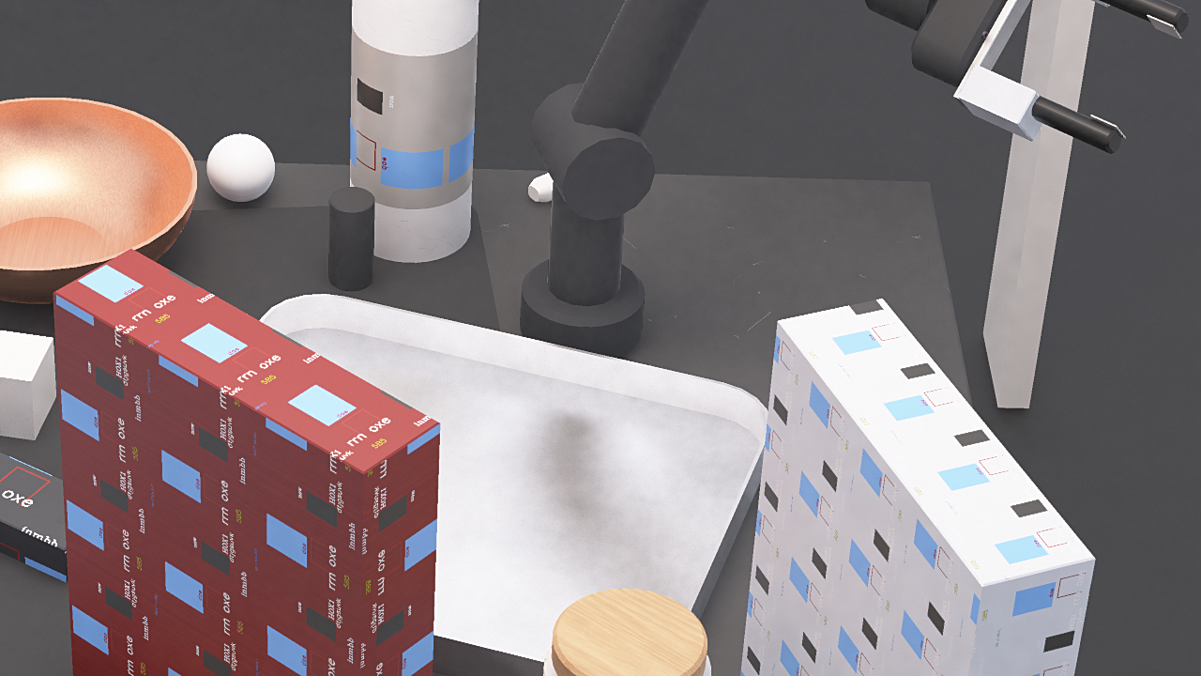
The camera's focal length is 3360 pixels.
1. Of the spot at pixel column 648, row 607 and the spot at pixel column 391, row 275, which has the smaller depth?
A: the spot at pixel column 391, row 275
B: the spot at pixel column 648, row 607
B
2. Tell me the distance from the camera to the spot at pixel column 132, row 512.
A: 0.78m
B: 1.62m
B
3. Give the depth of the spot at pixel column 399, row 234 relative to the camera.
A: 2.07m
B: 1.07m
A
